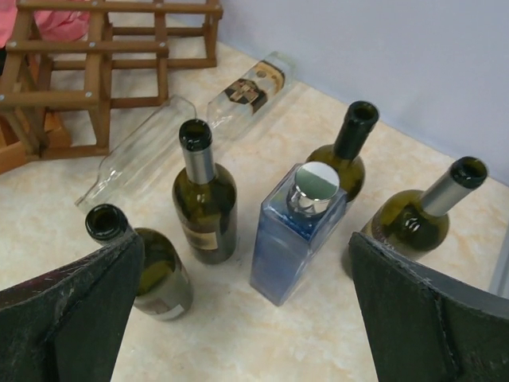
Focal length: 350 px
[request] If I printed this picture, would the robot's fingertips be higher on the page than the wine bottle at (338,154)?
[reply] No
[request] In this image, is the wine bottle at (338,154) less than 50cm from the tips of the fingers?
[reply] Yes
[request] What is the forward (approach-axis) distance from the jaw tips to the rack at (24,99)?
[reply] 301mm
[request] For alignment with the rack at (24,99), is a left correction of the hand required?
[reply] Yes
